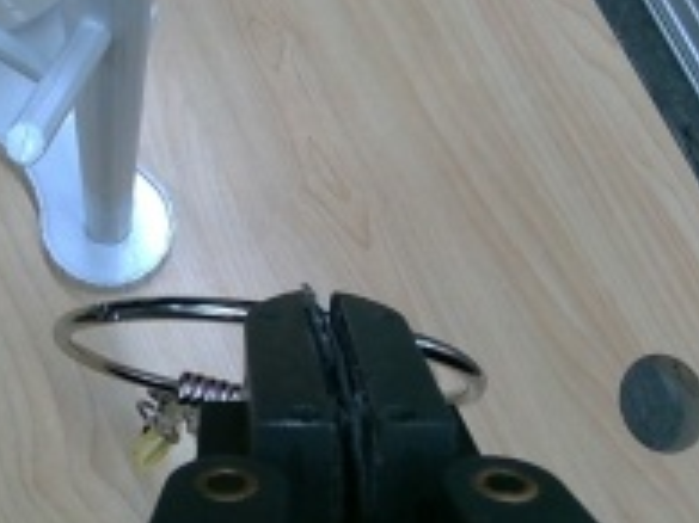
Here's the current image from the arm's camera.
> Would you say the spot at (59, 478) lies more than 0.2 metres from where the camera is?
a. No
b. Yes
b.
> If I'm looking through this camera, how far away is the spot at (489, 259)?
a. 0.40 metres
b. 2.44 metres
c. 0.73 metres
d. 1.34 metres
a.
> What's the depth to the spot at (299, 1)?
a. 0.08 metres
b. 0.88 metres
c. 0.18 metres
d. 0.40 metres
d.
